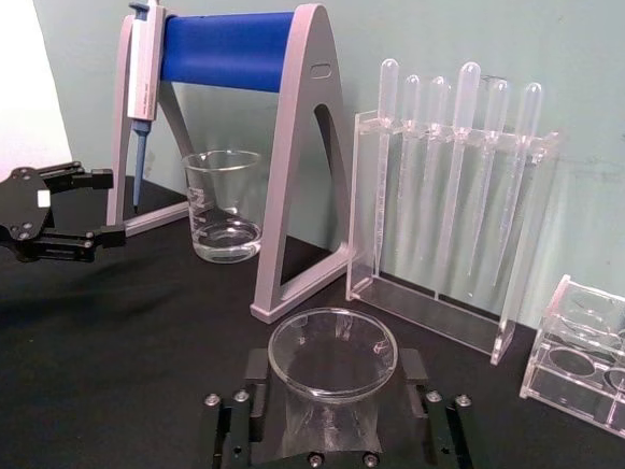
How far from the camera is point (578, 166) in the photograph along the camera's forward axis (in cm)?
32.6

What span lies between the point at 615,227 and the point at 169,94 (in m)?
0.505

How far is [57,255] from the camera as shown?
318 mm

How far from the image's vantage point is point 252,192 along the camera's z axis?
19.01 inches

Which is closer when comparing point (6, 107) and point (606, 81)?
point (606, 81)

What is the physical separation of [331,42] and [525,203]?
216mm

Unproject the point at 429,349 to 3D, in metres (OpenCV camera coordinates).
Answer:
(0.101, 0.098, 0.363)

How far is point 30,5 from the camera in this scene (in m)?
0.857

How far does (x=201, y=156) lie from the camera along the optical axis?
0.518 m

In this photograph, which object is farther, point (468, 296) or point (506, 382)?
point (468, 296)

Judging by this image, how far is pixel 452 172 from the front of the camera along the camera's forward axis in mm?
383

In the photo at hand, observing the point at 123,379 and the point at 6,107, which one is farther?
the point at 6,107

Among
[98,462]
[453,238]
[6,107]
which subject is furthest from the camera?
[6,107]

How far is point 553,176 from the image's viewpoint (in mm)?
339

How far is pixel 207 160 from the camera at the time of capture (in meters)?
0.520

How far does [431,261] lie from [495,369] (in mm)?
132

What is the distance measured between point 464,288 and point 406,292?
0.059 metres

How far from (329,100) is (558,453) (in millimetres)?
318

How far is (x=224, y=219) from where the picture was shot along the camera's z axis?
1.579 feet

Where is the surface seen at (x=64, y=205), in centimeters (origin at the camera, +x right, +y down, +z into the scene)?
(-38.8, -4.5, 65.9)

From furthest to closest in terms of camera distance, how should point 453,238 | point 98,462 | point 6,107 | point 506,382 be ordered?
point 6,107, point 453,238, point 506,382, point 98,462

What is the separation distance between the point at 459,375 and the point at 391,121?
0.217 metres

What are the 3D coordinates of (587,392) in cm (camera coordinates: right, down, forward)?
(20.4, 11.7, 31.1)
